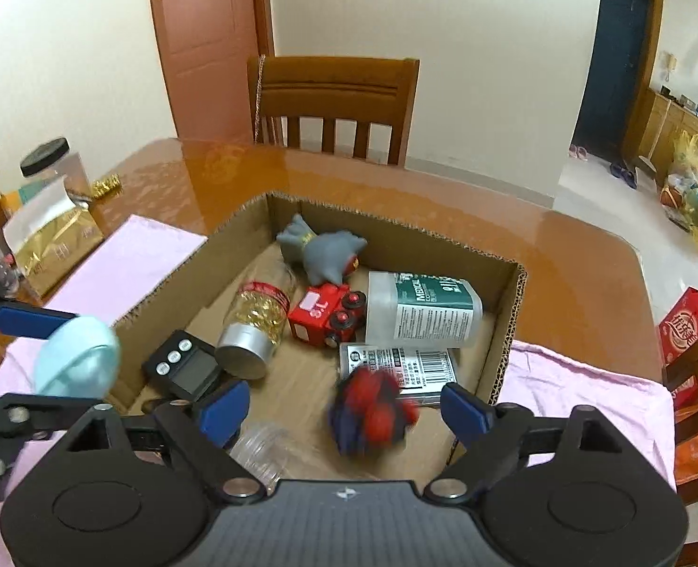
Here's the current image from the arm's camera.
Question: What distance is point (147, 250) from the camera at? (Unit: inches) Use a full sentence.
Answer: The estimated depth of point (147, 250) from the camera is 15.4 inches.

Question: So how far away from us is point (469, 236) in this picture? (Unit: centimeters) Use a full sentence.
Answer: The depth of point (469, 236) is 40.2 centimeters.

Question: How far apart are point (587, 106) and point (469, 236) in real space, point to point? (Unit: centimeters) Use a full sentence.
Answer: The real-world distance between point (587, 106) and point (469, 236) is approximately 355.1 centimeters.

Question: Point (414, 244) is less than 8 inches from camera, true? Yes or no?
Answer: No

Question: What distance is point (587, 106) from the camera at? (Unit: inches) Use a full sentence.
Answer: Point (587, 106) has a depth from the camera of 101.0 inches.

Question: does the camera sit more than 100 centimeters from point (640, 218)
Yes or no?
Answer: Yes

